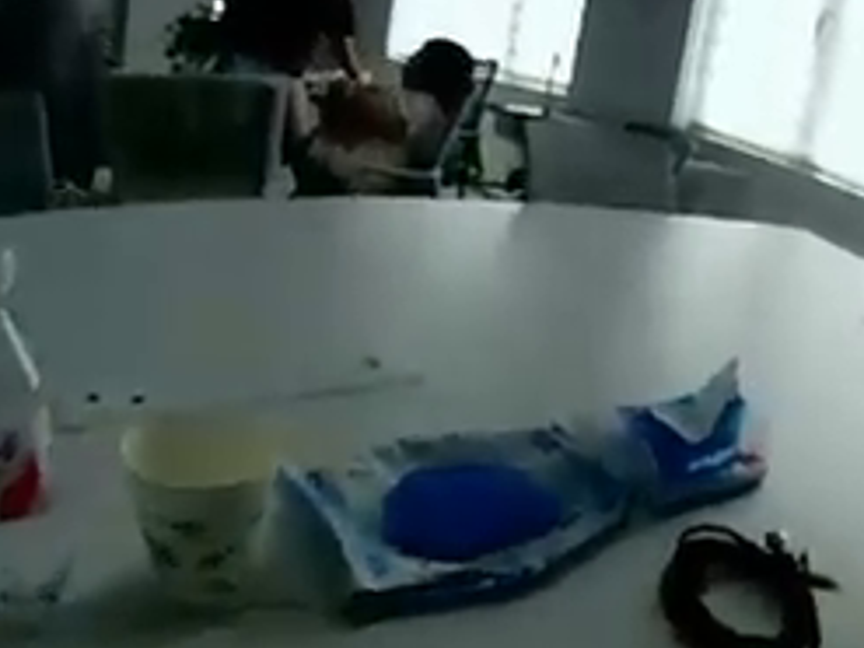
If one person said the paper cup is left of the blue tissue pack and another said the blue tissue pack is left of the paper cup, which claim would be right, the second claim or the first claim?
the first claim
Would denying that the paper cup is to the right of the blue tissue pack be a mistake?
no
